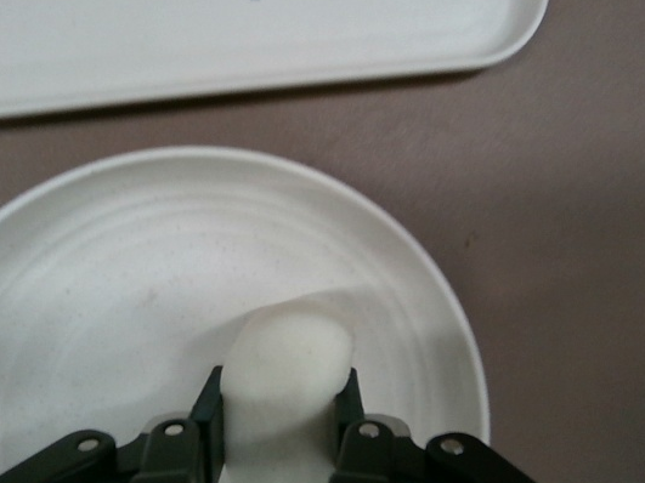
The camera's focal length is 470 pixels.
Question: What distance is there between the plate seen at (66, 301) and the bun seen at (283, 374)? Round it.
Answer: 9 centimeters

Question: What distance is there between point (309, 125) and point (292, 476)? Round it.
Answer: 12 centimeters

Question: What distance is there between point (361, 362) and point (260, 214)? Round it.
Answer: 7 centimeters

Question: What distance is there between point (516, 222) and point (454, 291)? Round it.
Answer: 4 centimeters

Question: Need depth of the plate seen at (66, 301) from the camera. Round it.
Answer: 17 centimeters

Question: How far away from the viewer does the bun seen at (283, 374) sit? Round it.
Answer: 14 centimeters

Question: Guess how far point (17, 159) is from the lens. Round it.
Answer: 16 centimeters

Question: point (516, 222) or point (292, 476) nearer to camera
Answer: Point (292, 476)

